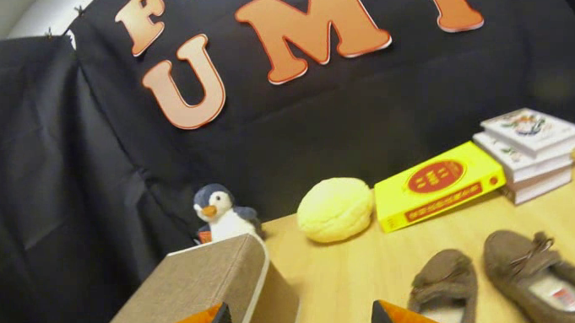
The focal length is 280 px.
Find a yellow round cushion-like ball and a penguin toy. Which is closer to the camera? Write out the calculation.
Yellow round cushion-like ball: at (336, 207), depth ≈ 53.4 cm
Penguin toy: at (230, 220), depth ≈ 65.7 cm
Compare the depths: 53.4 < 65.7
Answer: yellow round cushion-like ball
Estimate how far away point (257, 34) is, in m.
0.67
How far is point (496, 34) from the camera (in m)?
0.51
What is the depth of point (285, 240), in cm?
66.7
